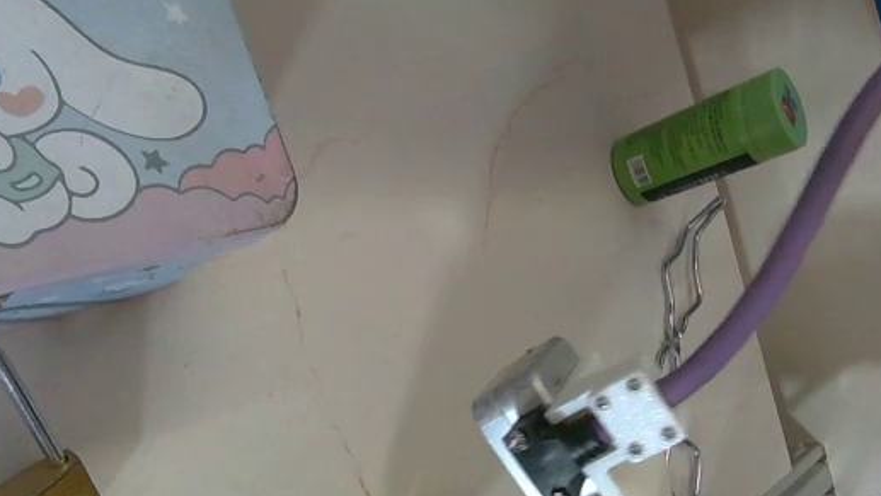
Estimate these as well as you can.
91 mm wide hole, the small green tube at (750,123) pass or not Yes.
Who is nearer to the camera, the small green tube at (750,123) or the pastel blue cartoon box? pastel blue cartoon box
